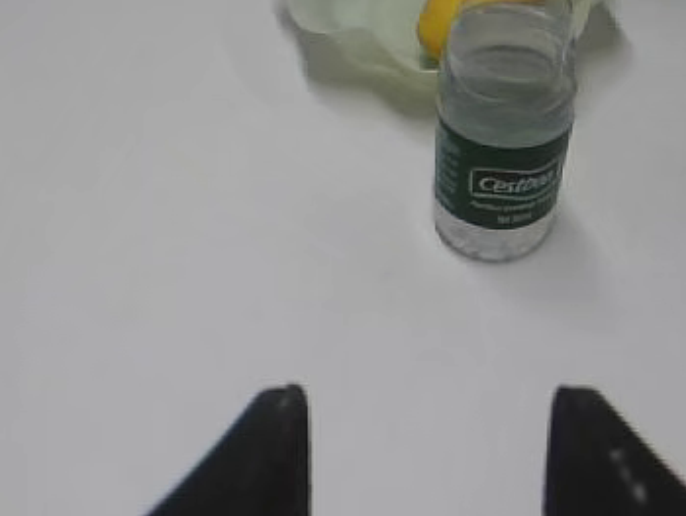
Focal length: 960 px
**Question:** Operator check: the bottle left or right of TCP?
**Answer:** Right

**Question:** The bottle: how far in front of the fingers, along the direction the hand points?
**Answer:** 27.6 cm

